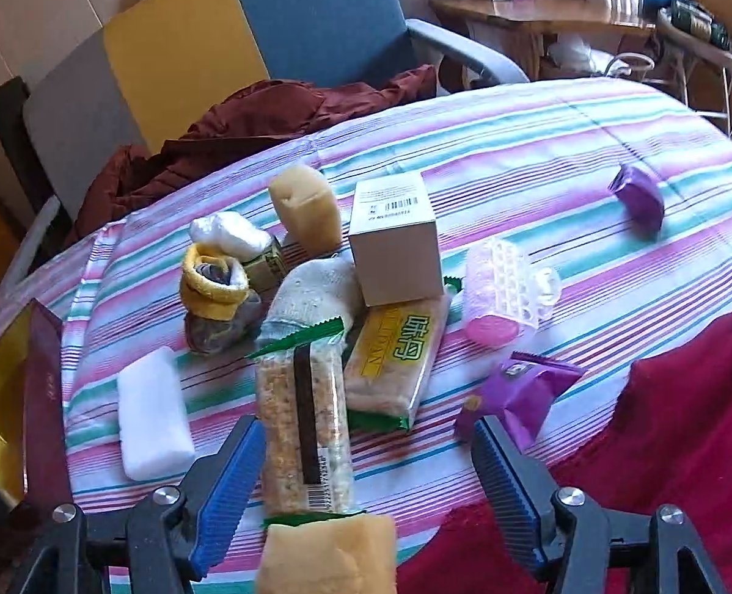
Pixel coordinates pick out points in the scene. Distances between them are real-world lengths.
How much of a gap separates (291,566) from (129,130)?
42.45 inches

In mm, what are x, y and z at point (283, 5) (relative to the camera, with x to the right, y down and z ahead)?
(-202, -722, 703)

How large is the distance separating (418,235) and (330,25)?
854mm

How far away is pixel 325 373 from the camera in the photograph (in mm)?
198

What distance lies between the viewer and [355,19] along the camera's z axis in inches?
29.76

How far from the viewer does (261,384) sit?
0.203 m

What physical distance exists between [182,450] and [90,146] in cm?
104.0

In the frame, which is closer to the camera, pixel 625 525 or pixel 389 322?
pixel 625 525

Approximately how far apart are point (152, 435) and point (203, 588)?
10.9cm

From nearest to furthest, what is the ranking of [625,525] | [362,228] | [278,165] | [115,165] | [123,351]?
[625,525] → [362,228] → [123,351] → [278,165] → [115,165]

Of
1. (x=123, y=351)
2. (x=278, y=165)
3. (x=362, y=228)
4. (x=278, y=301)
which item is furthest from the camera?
(x=278, y=165)

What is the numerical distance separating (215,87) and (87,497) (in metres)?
0.926

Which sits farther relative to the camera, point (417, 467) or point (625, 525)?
point (417, 467)

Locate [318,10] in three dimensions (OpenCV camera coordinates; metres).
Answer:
(-0.118, -0.715, 0.725)

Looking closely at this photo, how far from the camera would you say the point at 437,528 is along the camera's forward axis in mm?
165

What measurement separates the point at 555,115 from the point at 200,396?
479 mm

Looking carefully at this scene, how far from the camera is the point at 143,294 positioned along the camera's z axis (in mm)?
343

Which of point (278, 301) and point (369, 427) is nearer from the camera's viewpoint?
point (369, 427)

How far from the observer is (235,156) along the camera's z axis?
51.3cm

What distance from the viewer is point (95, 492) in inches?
8.34

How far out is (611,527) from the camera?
60 mm

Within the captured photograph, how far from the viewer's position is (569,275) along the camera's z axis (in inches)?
9.57

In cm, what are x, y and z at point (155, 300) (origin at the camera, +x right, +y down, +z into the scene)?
(-21.0, 0.1, 33.3)
